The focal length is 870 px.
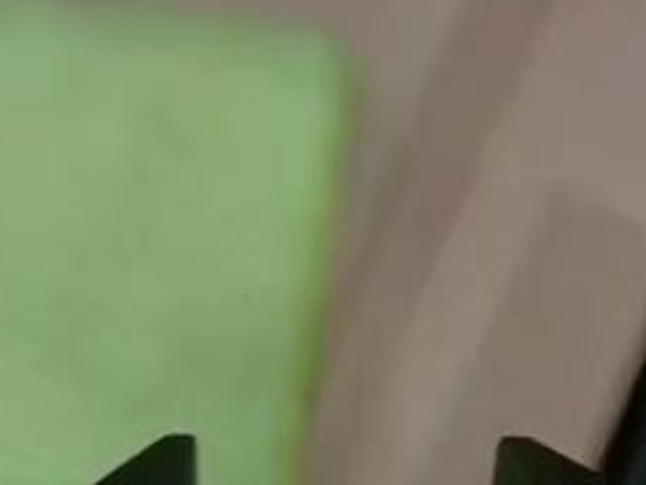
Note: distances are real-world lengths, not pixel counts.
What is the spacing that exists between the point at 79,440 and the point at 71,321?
3.3cm

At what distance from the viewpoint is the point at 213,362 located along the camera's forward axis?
24.5 centimetres

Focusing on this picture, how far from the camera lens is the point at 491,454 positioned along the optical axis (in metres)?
0.26

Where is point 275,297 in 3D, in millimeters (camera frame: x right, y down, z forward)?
(-14, 16, 252)

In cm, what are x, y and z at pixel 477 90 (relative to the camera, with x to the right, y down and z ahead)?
(4.7, -4.6, 27.7)

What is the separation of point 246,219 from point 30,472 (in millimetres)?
93

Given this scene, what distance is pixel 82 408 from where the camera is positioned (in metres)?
0.23

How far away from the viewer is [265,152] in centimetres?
25.9

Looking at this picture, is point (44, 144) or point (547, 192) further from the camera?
point (547, 192)

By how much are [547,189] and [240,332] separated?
0.345 feet

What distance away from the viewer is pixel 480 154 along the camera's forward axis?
0.27m

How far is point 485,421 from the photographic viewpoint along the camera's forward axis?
0.26 m

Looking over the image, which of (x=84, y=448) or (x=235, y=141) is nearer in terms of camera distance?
(x=84, y=448)

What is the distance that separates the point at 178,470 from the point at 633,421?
0.683 feet

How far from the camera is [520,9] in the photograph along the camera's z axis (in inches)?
11.23

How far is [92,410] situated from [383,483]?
0.09 meters

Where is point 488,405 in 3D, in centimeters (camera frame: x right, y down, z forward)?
(4.9, 4.9, 25.9)

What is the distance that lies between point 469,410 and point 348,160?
83 mm

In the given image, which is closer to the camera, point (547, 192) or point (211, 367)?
point (211, 367)

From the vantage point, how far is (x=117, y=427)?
0.24 meters

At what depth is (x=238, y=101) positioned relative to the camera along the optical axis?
0.26 m
